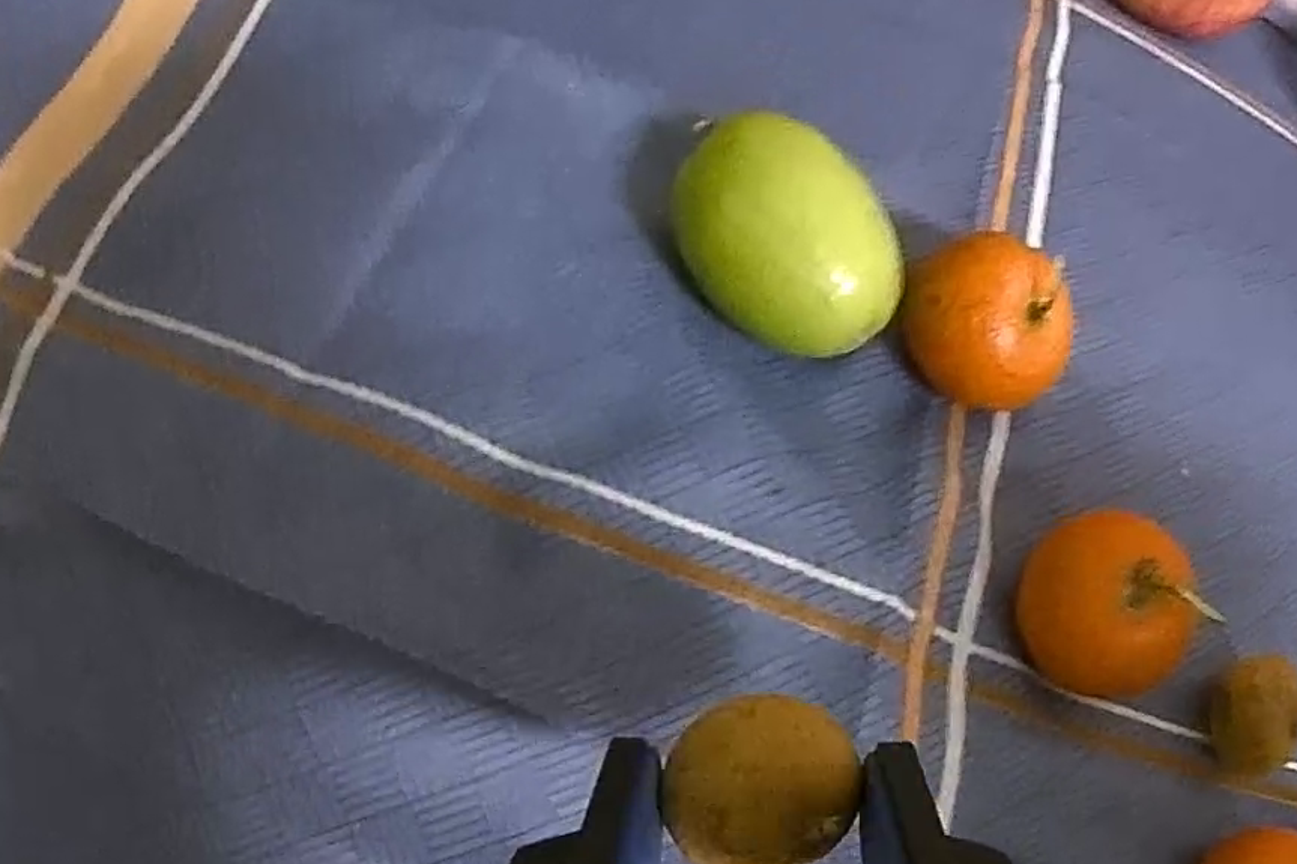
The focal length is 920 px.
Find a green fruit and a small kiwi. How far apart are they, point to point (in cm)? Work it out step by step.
Green fruit: at (788, 241), depth ≈ 16.2 cm
Small kiwi: at (1263, 696), depth ≈ 17.1 cm
Offset in the image plane ≈ 13.5 cm
Depth offset = 17.1 - 16.2 = 0.9 cm
Straight-line distance = √(offset in the image plane² + depth offset²) = √(13.5² + 0.9²) = 13.5 cm
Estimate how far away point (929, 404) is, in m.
0.19
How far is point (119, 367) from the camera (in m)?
0.15
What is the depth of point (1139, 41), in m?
0.27
